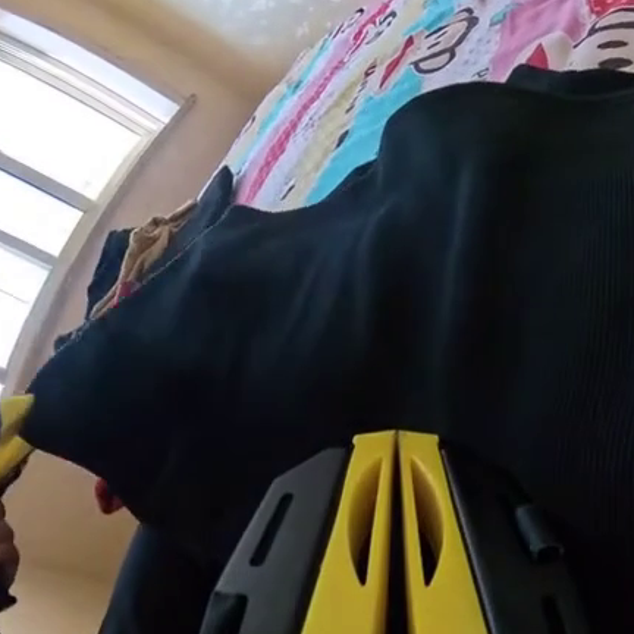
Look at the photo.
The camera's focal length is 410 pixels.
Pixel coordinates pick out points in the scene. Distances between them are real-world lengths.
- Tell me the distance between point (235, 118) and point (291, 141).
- It comes to 1.47m.
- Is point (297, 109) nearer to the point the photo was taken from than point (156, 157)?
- yes
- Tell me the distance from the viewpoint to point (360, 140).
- 0.53m or so.
